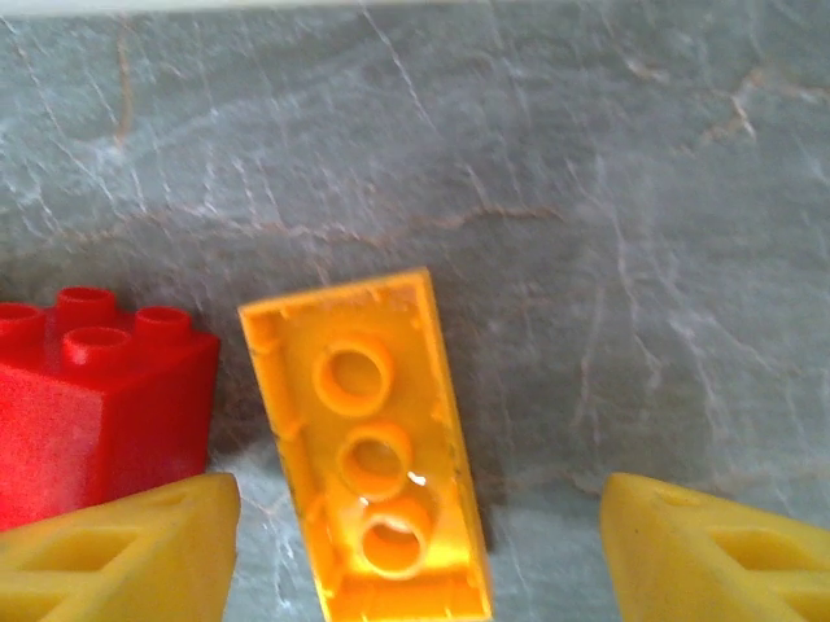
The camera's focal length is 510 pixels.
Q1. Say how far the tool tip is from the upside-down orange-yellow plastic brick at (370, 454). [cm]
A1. 1.3cm

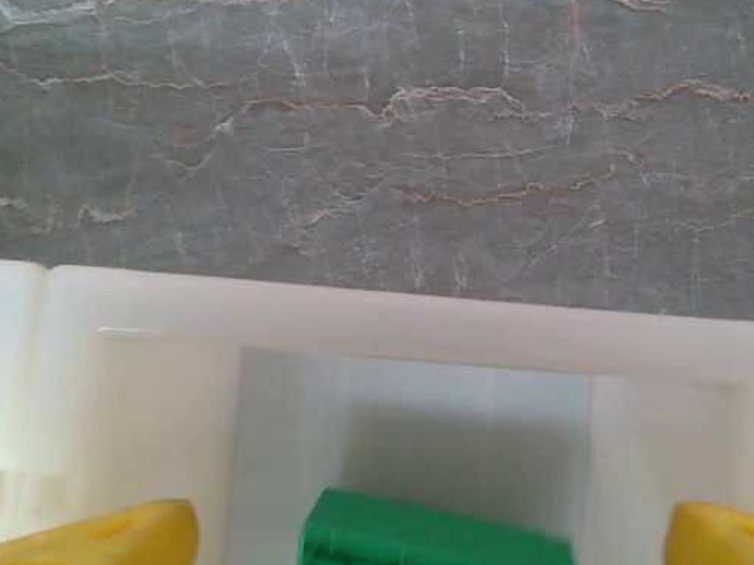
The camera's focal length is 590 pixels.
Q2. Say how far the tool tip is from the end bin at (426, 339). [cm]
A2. 3.1cm

